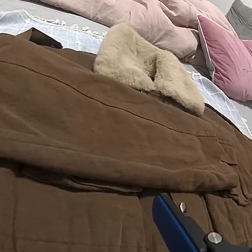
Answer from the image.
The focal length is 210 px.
Which has the larger distance to the camera, point column 180, row 239 or point column 66, row 227? point column 66, row 227
Which has the larger distance to the camera, point column 37, row 216 or point column 192, row 130? point column 192, row 130
Which has the larger distance to the camera, point column 150, row 3 or point column 220, row 145? point column 150, row 3
